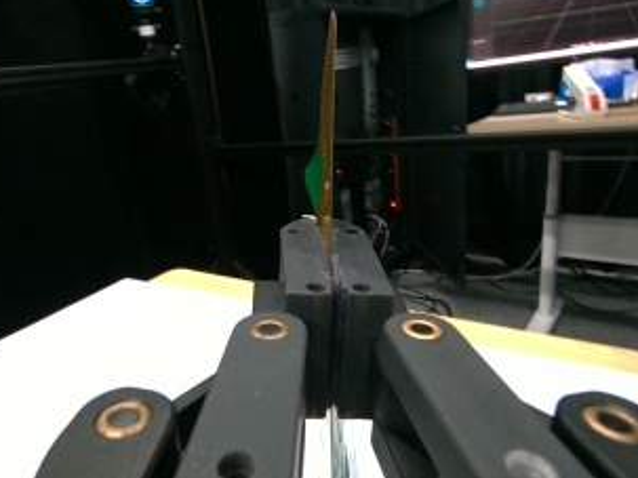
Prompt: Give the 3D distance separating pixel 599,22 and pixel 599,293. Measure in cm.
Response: around 96.9 cm

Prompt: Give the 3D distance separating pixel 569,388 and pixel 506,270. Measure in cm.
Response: around 167.7 cm

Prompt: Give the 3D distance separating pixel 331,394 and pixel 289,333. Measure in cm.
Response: around 2.2 cm

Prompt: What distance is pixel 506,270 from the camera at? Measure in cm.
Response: around 196.4 cm

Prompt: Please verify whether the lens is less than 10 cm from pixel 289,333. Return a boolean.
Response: true

